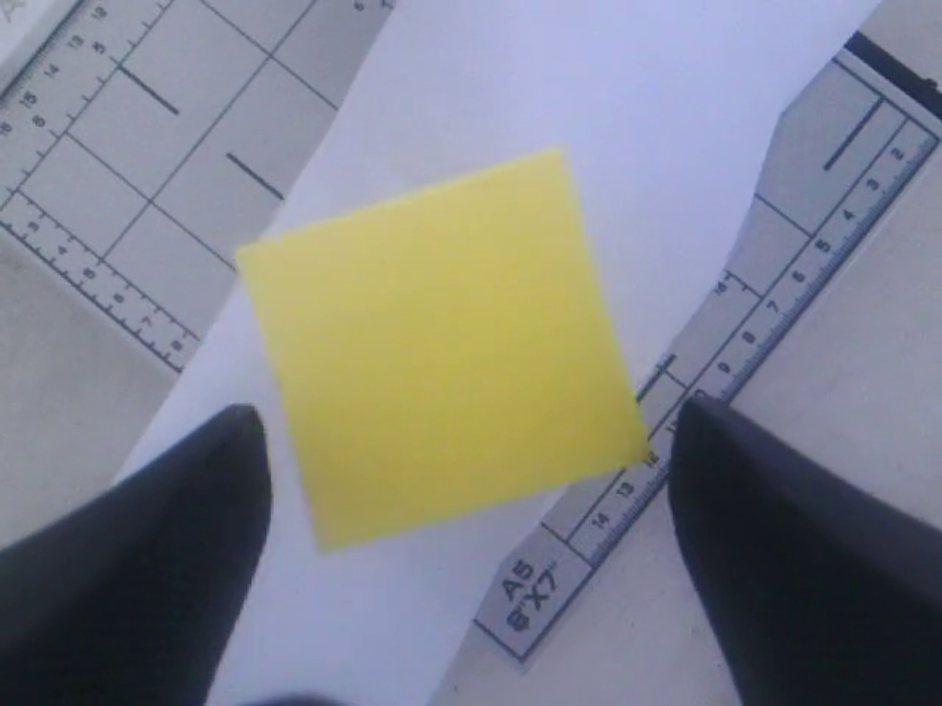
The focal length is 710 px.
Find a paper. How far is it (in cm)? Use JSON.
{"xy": [443, 346], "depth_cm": 12.5}
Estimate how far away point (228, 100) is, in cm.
19.3
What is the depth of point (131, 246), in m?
0.19
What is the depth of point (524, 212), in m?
0.13
